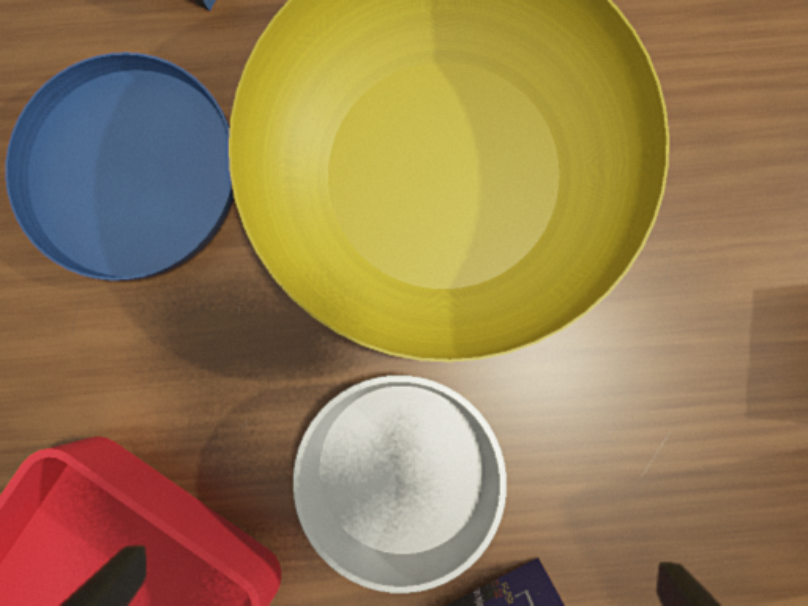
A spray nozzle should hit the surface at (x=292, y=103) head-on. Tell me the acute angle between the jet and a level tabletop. ~44 deg.
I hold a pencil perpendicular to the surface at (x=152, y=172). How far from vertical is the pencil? ~0 deg.
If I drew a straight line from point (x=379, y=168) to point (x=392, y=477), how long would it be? ~14.6cm.
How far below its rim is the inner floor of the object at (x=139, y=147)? ~1.3cm.
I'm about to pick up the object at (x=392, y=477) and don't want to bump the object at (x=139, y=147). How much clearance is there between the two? ~9.5cm.
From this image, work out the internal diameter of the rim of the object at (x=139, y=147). ~10.6cm.
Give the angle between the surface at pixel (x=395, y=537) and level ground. ~0 deg.
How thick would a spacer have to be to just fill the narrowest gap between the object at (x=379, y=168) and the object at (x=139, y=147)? ~1.8cm.
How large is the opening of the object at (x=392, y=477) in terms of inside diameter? ~8.4cm.
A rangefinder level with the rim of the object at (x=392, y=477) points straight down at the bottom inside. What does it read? ~3.0cm.
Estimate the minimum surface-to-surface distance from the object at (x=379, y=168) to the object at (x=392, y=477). ~1.0cm.
